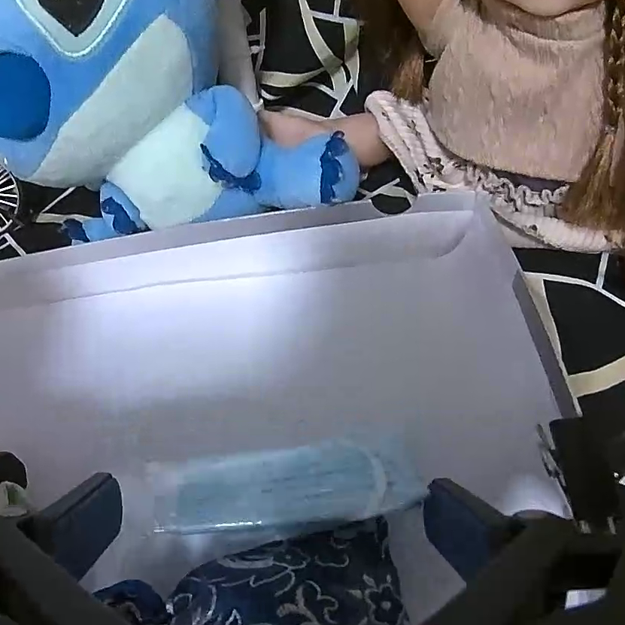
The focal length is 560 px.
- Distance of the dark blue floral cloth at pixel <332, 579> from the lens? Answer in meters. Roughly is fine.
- It's about 0.14 m away.
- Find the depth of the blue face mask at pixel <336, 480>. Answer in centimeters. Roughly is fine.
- Looks like 16 cm.
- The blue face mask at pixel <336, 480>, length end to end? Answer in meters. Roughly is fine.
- It's 0.08 m long.
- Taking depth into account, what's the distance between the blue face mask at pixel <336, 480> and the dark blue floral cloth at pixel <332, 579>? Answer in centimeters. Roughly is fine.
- My estimate is 3 cm.
